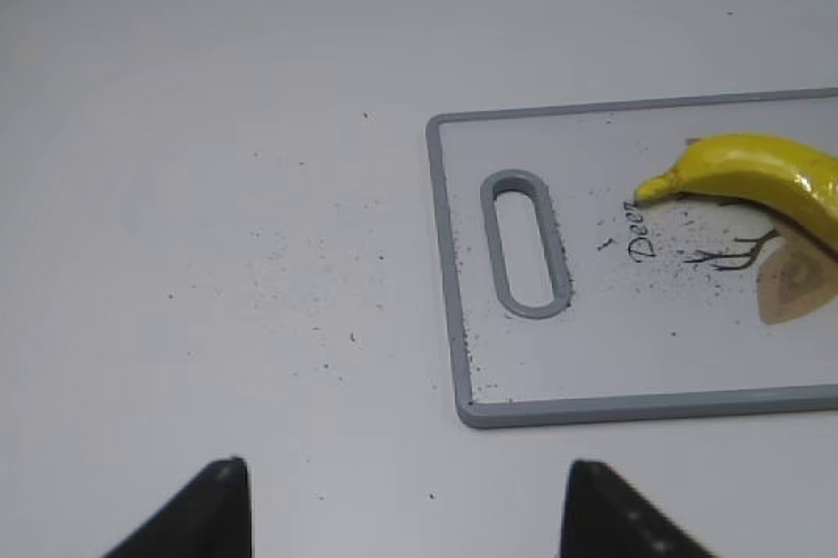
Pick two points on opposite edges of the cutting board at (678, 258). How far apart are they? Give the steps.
Real span ~ 20.6 cm
Edge pixels: (443, 273), (823, 249)
Apparent span = sqrt((823 - 443)**2 + (273 - 249)**2) = 381 px
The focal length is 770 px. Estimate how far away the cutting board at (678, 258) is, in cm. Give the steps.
Distance from the camera = focal length * real span / apparent span = 770 * 20.6 / 381 = 41.6 cm
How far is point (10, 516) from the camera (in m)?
0.355
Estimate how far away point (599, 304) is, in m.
0.406
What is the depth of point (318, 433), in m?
0.374
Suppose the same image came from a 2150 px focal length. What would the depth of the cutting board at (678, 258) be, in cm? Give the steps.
Distance from the camera = focal length * real span / apparent span = 2150 * 20.6 / 381 = 116.2 cm
